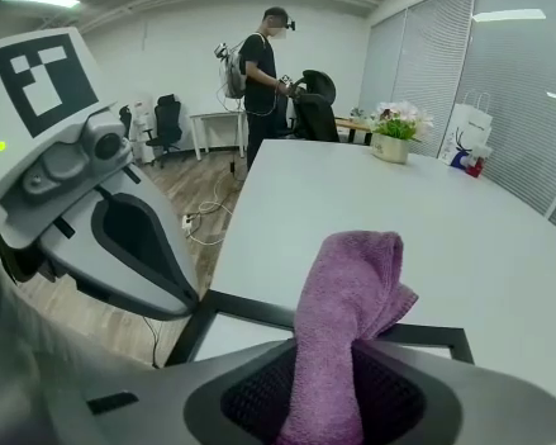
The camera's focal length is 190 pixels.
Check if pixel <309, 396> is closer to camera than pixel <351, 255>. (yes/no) yes
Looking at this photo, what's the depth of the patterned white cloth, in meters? I can't spot any patterned white cloth.
